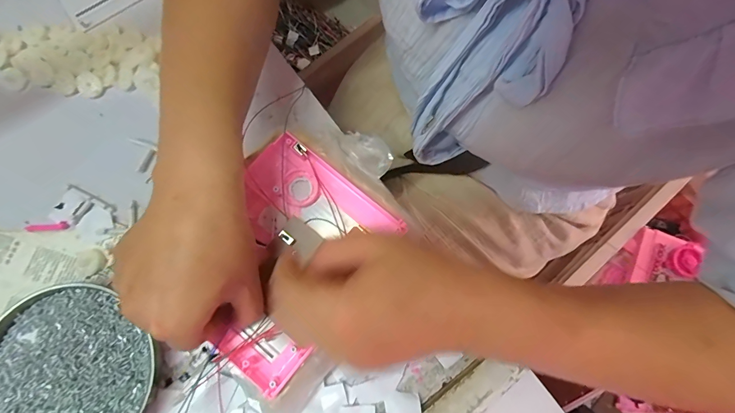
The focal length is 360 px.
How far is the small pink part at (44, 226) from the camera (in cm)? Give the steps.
Edges: (24, 229), (70, 225)
Physical span ≈ 4.1 cm
Span in the image = √((70 − 24)² + (229 − 225)²) = 46 px
Depth = focal length × physical span ÷ span in the image = 360 × 4.1 ÷ 46 = 32.1 cm
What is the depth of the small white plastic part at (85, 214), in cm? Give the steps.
Edges: (55, 204), (108, 236)
Physical span ≈ 5.6 cm
Span in the image = √((108 − 55)² + (236 − 204)²) = 62 px
Depth = focal length × physical span ÷ span in the image = 360 × 5.6 ÷ 62 = 32.5 cm
